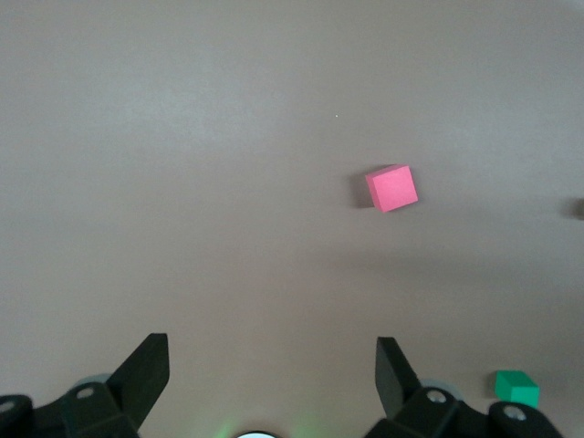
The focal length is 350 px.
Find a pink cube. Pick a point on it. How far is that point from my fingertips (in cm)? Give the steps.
Where the fingertips would meet: at (272, 356), depth ≈ 16.4 cm
Pink cube: at (392, 187), depth ≈ 56.5 cm
Forward = object depth − fingertip depth = 56.5 − 16.4 = 40.1 cm
Right of the fingertips ≈ 16.7 cm
Down from the fingertips ≈ -11.9 cm
Straight-line distance = √(forward² + right² + down²) = √(40.1² + 16.7² + (-11.9)²) = 45.0 cm
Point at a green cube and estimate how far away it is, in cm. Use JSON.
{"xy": [514, 385], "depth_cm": 64.0}
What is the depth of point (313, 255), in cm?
64.3
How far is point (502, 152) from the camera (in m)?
0.601
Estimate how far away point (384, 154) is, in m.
0.606
